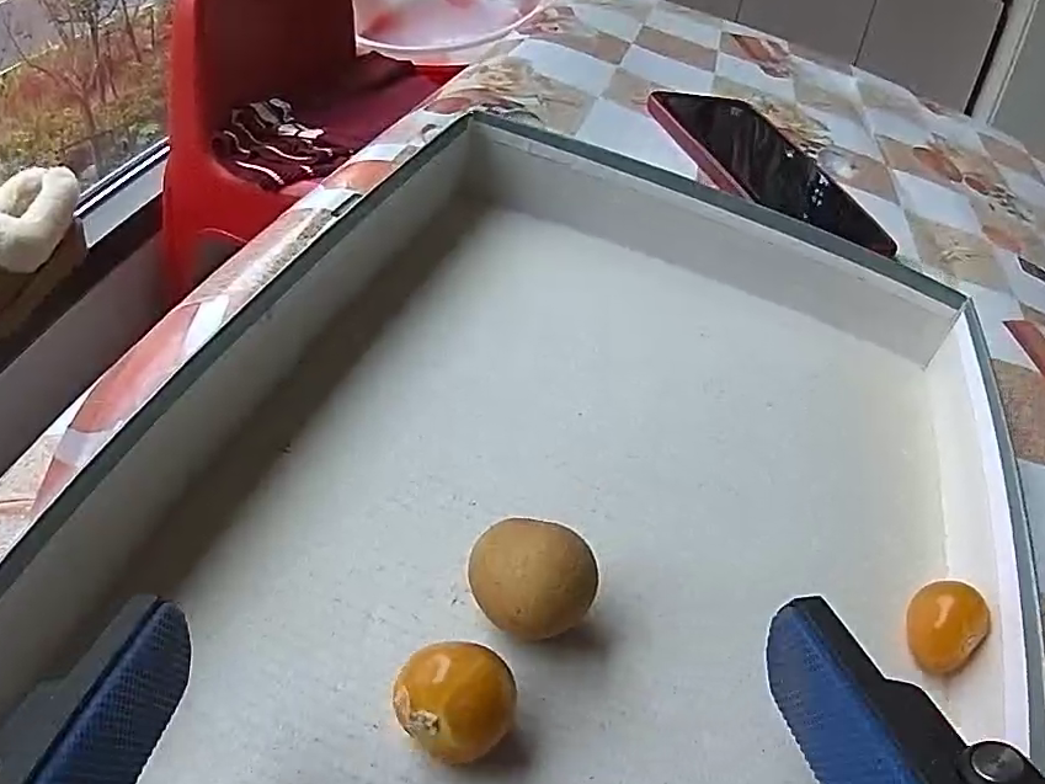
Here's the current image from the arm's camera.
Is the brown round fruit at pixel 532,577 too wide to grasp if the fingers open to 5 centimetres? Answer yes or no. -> no
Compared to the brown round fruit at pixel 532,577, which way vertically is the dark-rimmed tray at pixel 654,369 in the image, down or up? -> up
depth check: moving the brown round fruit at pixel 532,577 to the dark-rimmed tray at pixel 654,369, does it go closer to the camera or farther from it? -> farther
